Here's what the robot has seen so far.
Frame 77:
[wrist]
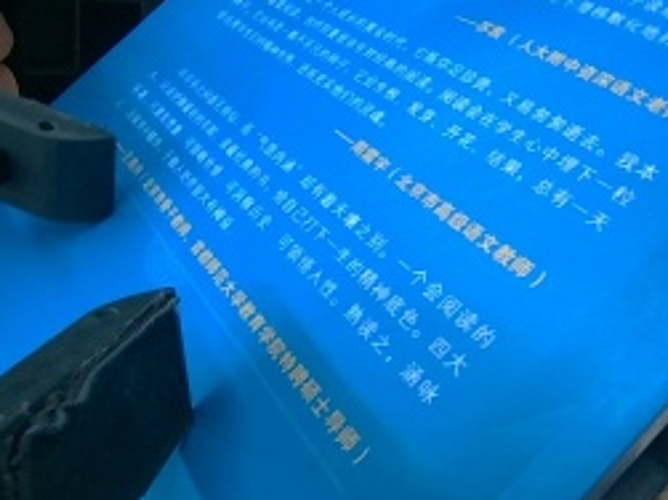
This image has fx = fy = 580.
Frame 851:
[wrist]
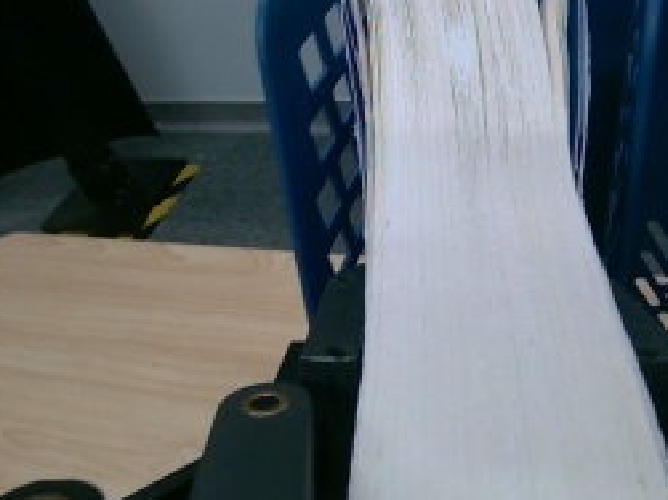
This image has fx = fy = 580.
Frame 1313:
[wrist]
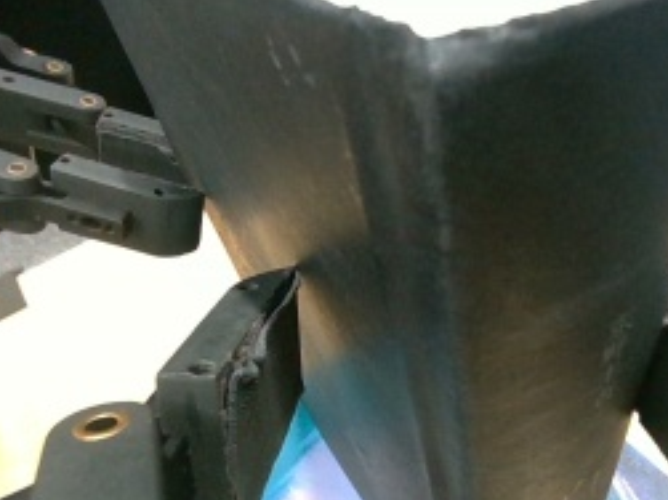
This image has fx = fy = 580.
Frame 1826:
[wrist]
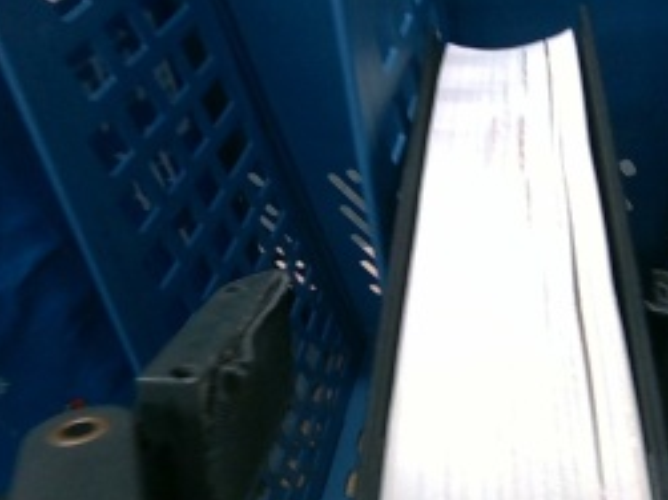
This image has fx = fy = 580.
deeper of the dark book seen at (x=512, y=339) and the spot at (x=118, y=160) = spot at (x=118, y=160)
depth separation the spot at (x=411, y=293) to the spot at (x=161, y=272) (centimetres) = 10.7
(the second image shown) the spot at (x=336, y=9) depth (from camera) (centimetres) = 16.8
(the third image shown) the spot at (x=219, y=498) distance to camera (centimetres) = 6.8
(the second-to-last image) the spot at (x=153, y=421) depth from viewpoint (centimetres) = 6.3
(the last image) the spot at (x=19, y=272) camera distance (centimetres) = 17.3
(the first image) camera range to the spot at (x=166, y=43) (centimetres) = 15.8
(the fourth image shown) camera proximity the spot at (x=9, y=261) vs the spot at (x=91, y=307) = spot at (x=9, y=261)
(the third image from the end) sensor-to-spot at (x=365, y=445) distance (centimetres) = 6.9
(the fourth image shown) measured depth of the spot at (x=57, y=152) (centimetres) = 15.3
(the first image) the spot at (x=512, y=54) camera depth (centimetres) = 10.8
